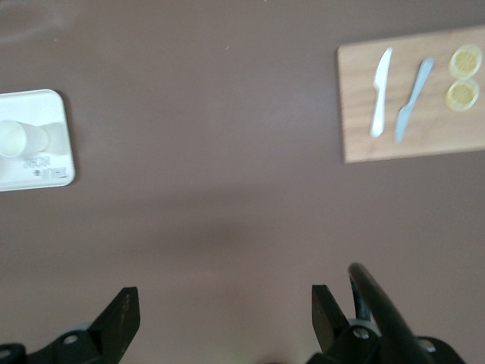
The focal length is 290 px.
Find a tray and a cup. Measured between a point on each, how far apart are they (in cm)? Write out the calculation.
Tray: pixel (45, 173), depth ≈ 68.7 cm
Cup: pixel (14, 139), depth ≈ 62.6 cm
Offset across the image ≈ 7.5 cm
Depth offset = 68.7 − 62.6 = 6.1 cm
Distance = √(offset across the image² + depth offset²) = √(7.5² + 6.1²) = 9.7 cm
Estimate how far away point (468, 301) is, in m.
0.66
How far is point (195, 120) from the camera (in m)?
0.65
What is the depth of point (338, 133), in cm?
63.2
